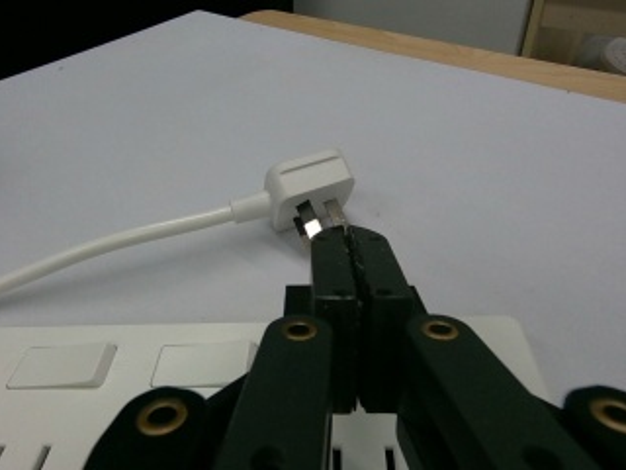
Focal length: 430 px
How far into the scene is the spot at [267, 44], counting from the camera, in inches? 15.2 in
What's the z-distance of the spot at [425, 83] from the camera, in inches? 11.9 in
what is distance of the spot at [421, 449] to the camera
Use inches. 2.5 in
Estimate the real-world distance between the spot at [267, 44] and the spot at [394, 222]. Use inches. 10.4 in
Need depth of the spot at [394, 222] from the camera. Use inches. 7.8 in
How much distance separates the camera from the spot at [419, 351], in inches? 2.4 in
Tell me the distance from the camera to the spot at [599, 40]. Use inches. 60.0 in
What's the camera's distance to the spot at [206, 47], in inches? 15.4 in
